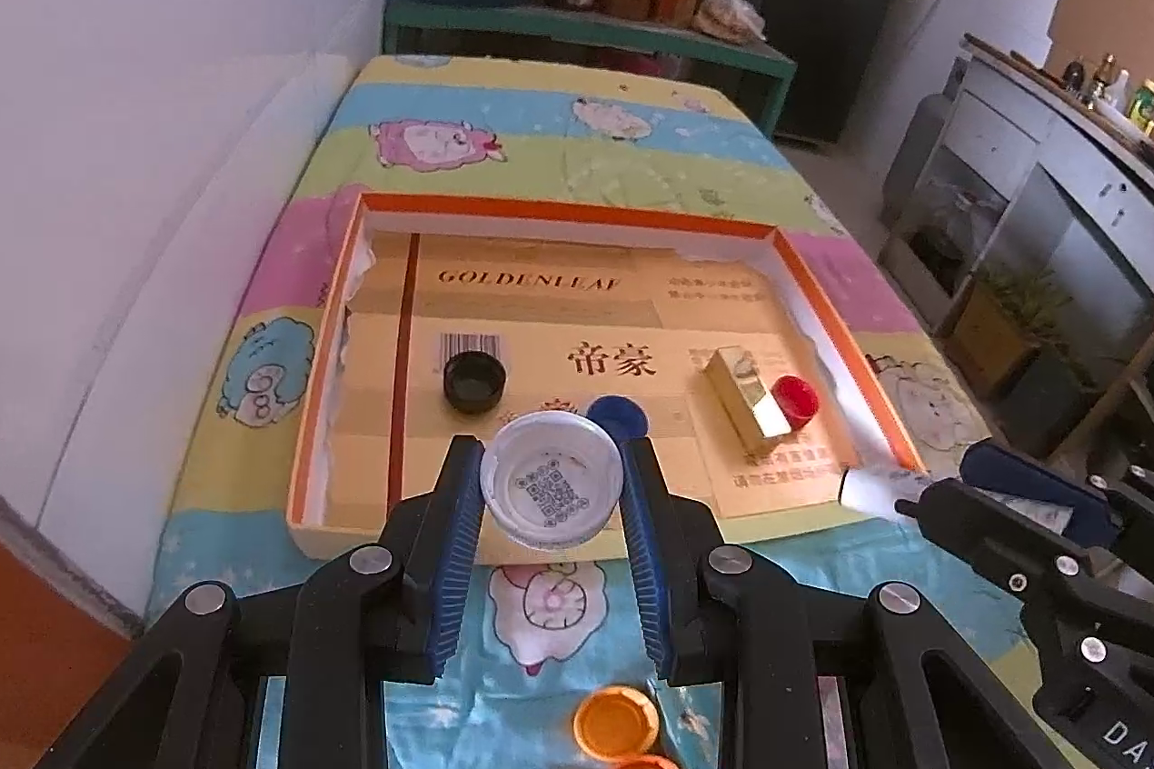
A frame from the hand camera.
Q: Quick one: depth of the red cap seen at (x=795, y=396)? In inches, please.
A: 11.7 inches.
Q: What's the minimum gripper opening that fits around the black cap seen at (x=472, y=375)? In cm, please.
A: 3.0 centimeters.
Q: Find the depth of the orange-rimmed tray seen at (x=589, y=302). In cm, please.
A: 34.2 centimeters.
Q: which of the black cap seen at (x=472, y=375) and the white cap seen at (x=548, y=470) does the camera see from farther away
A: The black cap.
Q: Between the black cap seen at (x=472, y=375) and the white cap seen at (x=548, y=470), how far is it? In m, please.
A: 0.157 meters.
